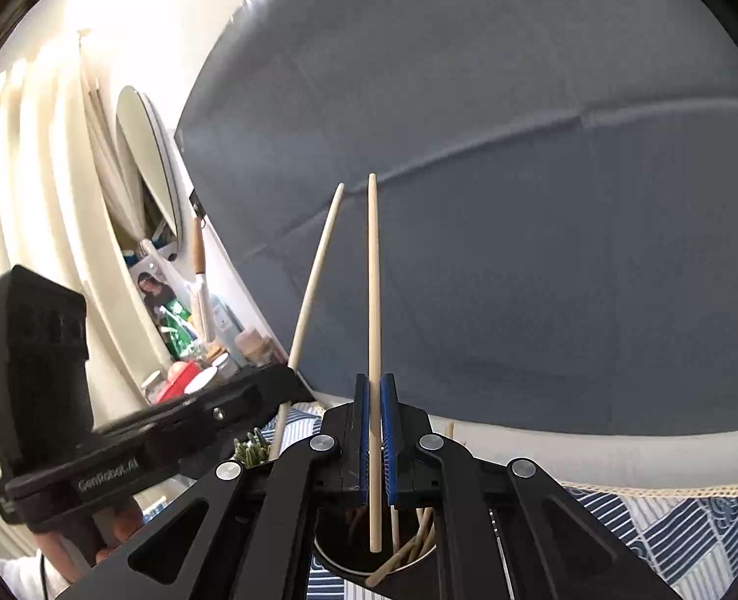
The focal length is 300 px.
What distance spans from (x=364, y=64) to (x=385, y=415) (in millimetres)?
249

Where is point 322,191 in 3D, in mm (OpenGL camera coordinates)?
(-48, 113, -296)

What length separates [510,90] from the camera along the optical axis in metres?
0.144

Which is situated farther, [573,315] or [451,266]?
[451,266]

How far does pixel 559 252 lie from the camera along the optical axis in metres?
0.184

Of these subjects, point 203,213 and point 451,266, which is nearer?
point 451,266

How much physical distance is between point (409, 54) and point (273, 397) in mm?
240

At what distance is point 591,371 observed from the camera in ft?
0.686

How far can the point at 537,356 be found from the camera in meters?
0.242

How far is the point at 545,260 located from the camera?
0.195 metres

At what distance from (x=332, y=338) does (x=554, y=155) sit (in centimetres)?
37.9

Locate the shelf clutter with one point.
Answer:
(188, 326)

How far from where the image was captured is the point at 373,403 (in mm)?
114

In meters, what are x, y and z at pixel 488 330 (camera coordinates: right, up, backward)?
(0.110, -0.028, -0.263)

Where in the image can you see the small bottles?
(224, 364)

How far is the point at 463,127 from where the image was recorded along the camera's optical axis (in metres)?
0.180

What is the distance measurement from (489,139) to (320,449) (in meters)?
0.204

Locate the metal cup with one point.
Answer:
(408, 579)

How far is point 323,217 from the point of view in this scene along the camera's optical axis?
317 mm

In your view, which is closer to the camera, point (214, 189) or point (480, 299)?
point (480, 299)
